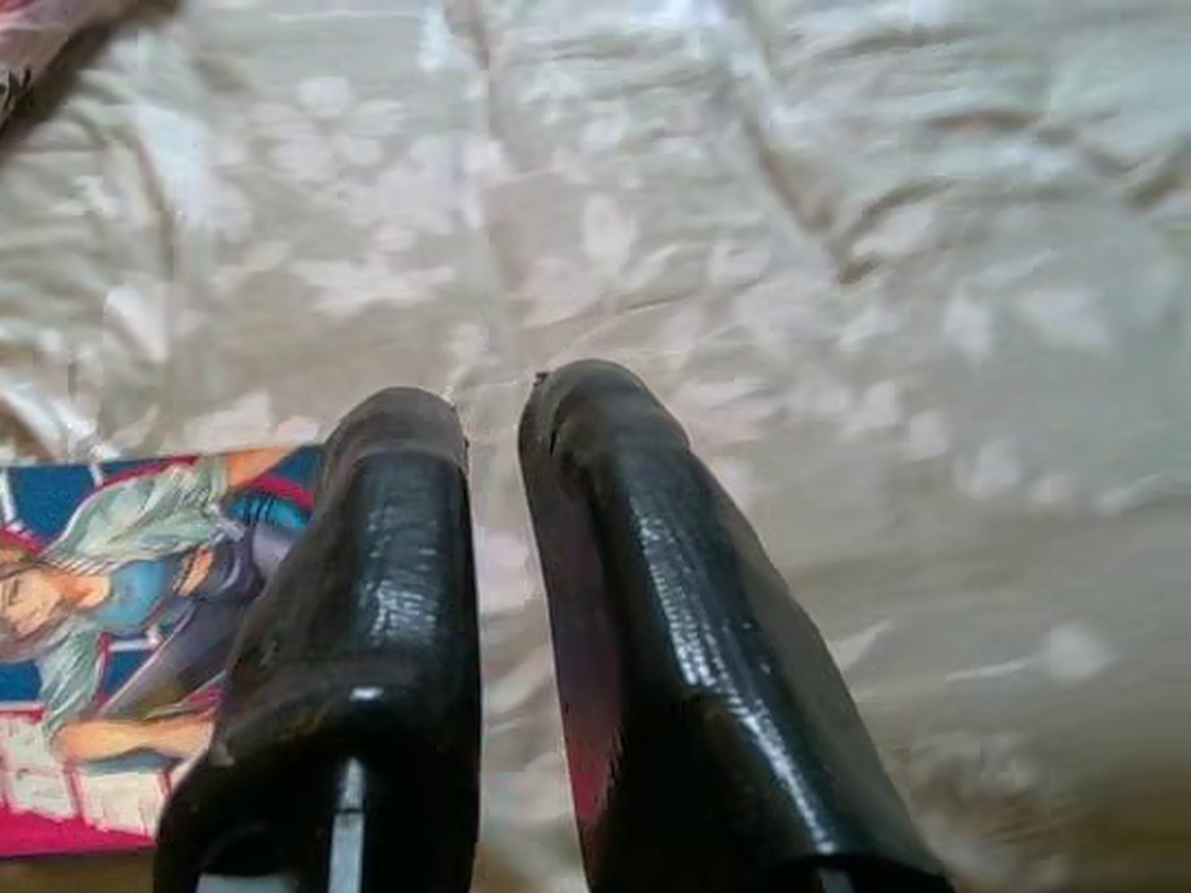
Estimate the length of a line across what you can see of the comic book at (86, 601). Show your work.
Physical size: about 14.2 cm
Edge pixels: (81, 466), (98, 850)
Apparent size = sqrt((98 - 81)^2 + (850 - 466)^2) = 384 px
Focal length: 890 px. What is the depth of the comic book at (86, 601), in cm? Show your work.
Depth = focal length * physical size / apparent size = 890 * 14.2 / 384 = 32.9 cm
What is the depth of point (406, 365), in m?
0.372
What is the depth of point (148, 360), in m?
0.376
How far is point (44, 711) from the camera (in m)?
0.307
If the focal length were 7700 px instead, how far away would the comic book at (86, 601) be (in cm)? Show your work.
Depth = focal length * physical size / apparent size = 7700 * 14.2 / 384 = 284.7 cm
